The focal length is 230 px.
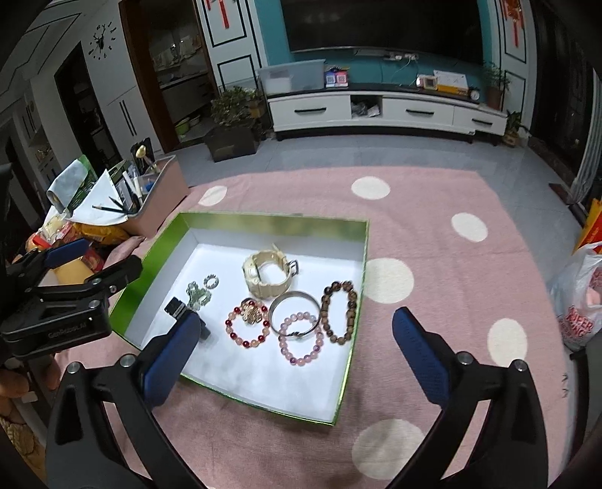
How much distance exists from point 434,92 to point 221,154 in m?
1.753

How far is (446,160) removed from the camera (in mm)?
1275

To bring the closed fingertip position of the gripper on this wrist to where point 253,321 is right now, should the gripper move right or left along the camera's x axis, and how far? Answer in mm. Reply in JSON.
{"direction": "left", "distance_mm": 53}

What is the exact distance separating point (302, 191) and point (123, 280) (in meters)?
0.356

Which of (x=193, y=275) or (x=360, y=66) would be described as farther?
(x=360, y=66)

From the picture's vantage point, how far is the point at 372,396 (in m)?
0.184

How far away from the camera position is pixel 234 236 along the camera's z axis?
32.9 cm

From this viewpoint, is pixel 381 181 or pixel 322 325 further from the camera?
pixel 381 181

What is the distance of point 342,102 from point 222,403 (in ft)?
5.755

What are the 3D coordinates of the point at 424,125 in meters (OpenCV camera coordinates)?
(0.978, -0.917, 1.420)

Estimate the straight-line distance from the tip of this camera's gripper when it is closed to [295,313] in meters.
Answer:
0.139

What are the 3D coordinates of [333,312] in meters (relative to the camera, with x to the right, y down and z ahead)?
(0.041, 0.078, 0.255)

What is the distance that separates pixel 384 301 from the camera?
0.254 metres

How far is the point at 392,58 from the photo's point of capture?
128.5 centimetres

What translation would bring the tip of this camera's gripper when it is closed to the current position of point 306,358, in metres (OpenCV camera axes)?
(0.008, 0.082, 0.091)

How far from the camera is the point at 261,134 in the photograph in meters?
1.748

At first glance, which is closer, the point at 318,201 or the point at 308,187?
the point at 318,201

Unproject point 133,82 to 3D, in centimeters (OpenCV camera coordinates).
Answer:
(-174.8, -171.7, 152.4)

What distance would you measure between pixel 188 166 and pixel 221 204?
1672 mm

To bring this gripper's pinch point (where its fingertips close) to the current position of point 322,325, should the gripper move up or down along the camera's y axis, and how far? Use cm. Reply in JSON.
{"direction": "down", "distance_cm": 5.4}

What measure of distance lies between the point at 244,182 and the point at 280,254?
253mm

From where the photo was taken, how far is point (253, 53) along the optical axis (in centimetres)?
140.3

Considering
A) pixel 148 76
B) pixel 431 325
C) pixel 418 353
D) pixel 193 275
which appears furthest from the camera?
pixel 148 76

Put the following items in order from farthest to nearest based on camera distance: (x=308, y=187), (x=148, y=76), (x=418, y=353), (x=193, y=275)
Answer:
(x=148, y=76), (x=308, y=187), (x=193, y=275), (x=418, y=353)

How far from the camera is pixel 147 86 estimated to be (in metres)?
1.641

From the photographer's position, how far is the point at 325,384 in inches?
7.86

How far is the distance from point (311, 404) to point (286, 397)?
2.6cm
